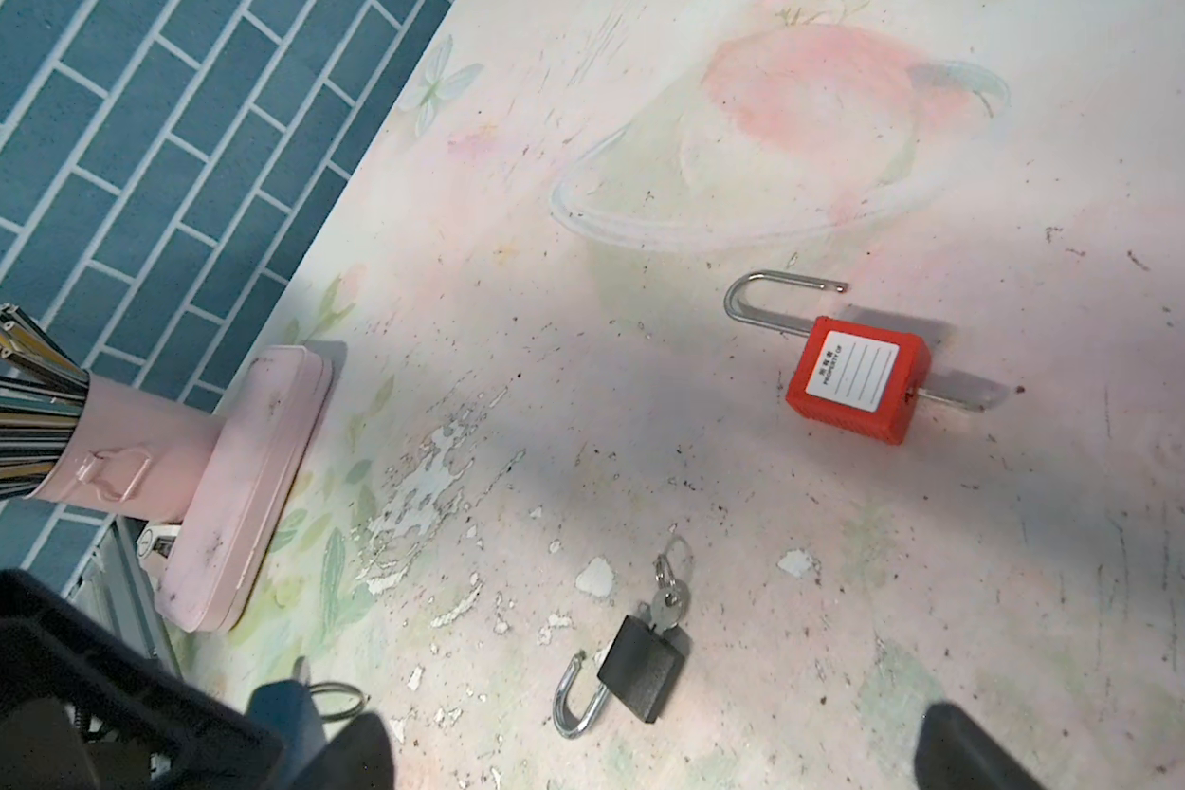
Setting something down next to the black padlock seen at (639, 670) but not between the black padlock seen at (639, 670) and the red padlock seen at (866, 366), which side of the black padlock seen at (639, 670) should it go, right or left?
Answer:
Left
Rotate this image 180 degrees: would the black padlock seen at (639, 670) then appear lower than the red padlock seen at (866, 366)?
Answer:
No
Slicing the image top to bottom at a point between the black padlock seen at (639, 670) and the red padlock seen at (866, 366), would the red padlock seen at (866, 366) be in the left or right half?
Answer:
Right
